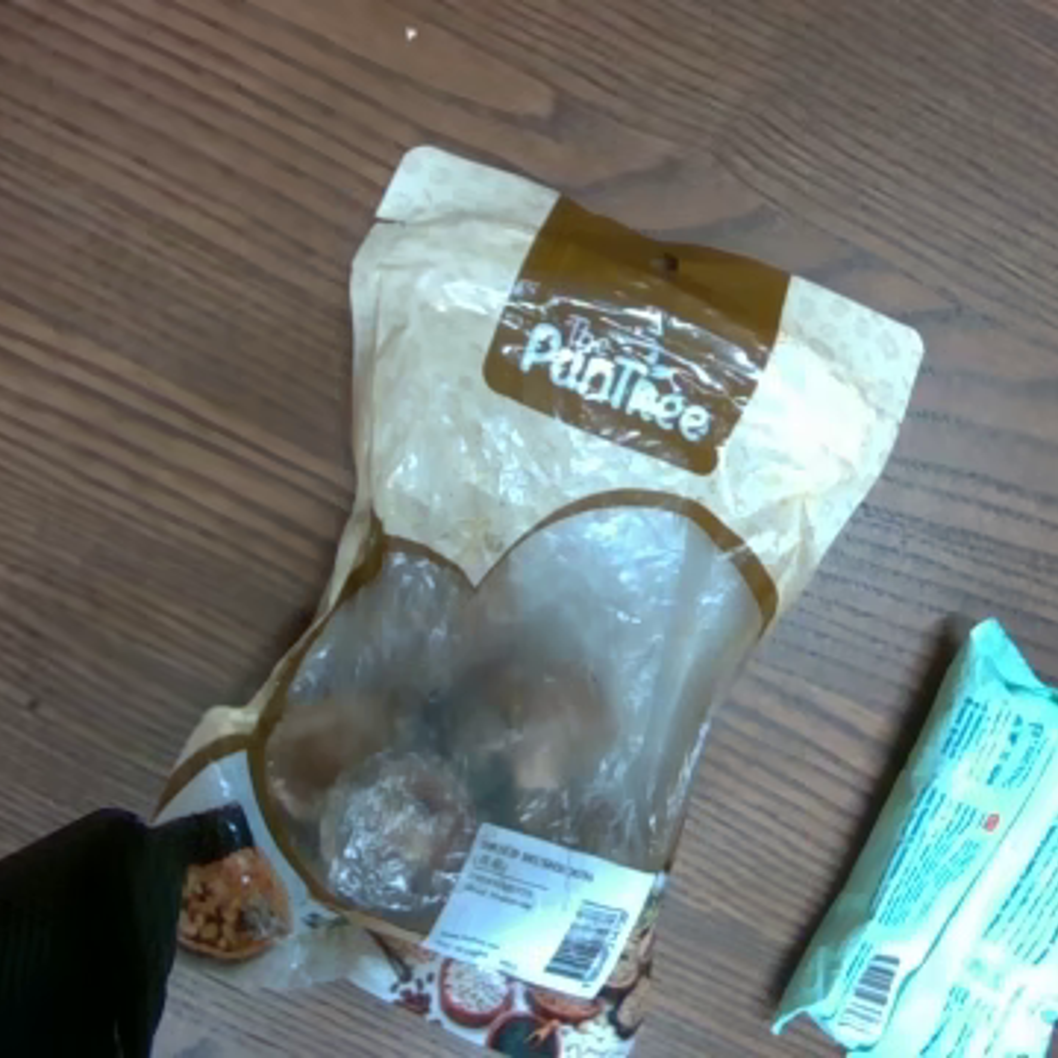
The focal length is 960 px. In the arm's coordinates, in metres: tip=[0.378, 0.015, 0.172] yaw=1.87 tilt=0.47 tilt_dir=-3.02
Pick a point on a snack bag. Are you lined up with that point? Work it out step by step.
Snack bag: at (559, 589)
Where the gripper would land: (562, 667)
Offset right in the picture ≈ -0.001 m
Offset up in the picture ≈ 0.020 m
Picture right, in the arm's axes = (cos(yaw), sin(yaw)) = (cos(1.87), sin(1.87)) = (-0.295, 0.956)
Picture up, in the arm's axes = (-sin(yaw), cos(yaw)) = (-0.956, -0.295)
Move = offset right × picture right + offset up × picture up = -0.001 × (-0.295, 0.956) + 0.020 × (-0.956, -0.295) = (-0.019, -0.007) m
New position = tip + move = (0.378, 0.015) + (-0.019, -0.007) = (0.359, 0.008) m
Distance to move = √((-0.019)² + (-0.007)²) = 0.02025 m
Lined up (within 0.02 m)? 0.02025 ≥ 0.02, so no
